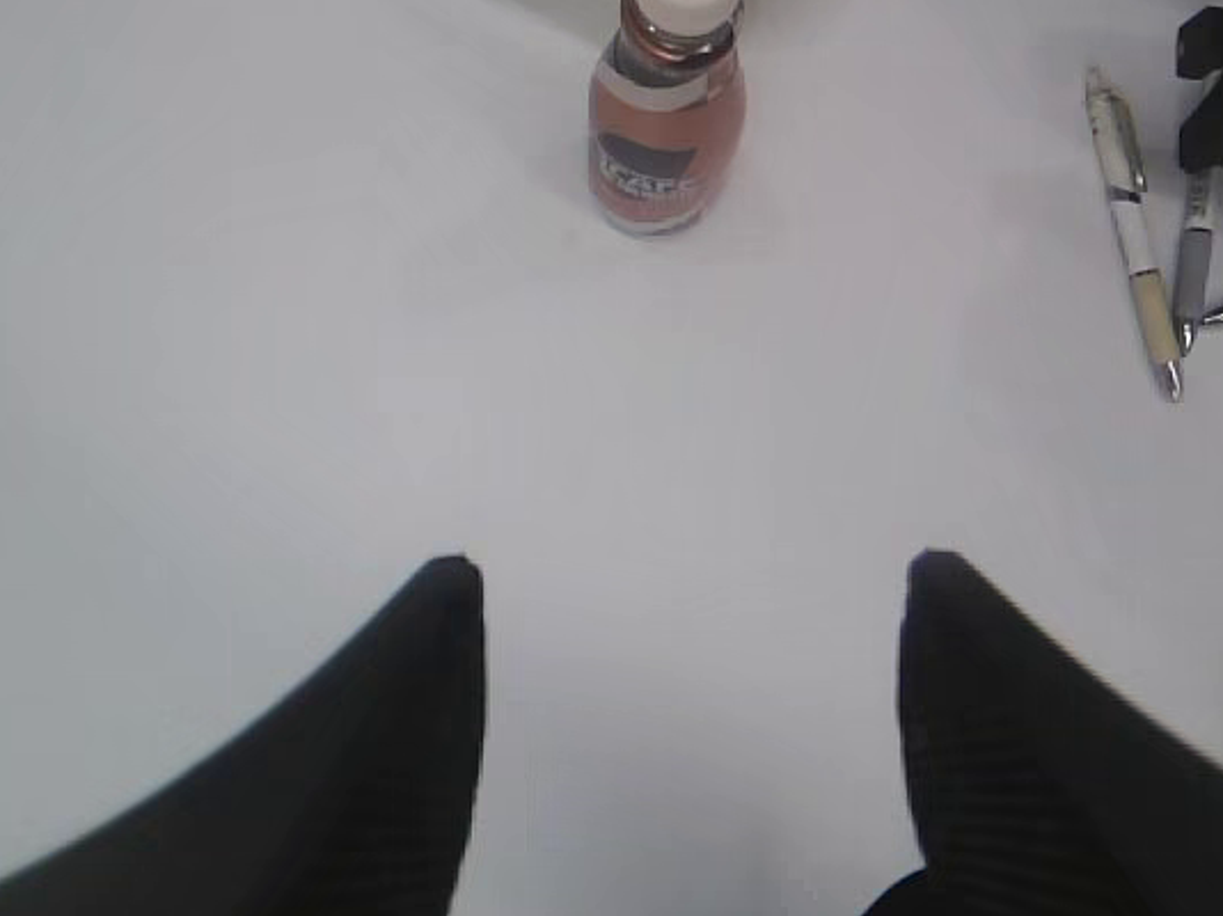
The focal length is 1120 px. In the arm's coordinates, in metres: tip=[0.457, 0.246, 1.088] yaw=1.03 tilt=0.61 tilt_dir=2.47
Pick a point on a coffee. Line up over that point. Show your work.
Coffee: pixel (667, 74)
Where the gripper would land: (607, 618)
Gap right in the picture ≈ 0.012 m
Gap up in the picture ≈ 0.165 m
Picture right, in the arm's axes = (cos(yaw), sin(yaw)) = (cos(1.03), sin(1.03)) = (0.515, 0.857)
Picture up, in the arm's axes = (-sin(yaw), cos(yaw)) = (-0.857, 0.515)
Move = gap right × picture right + gap up × picture up = 0.012 × (0.515, 0.857) + 0.165 × (-0.857, 0.515) = (-0.135, 0.095) m
New position = tip + move = (0.457, 0.246) + (-0.135, 0.095) = (0.322, 0.341) m
Length of the move = √((-0.135)² + 0.095²) = 0.165 m
Lined up before moving (within 0.02 m)? 0.165 ≥ 0.02, so no
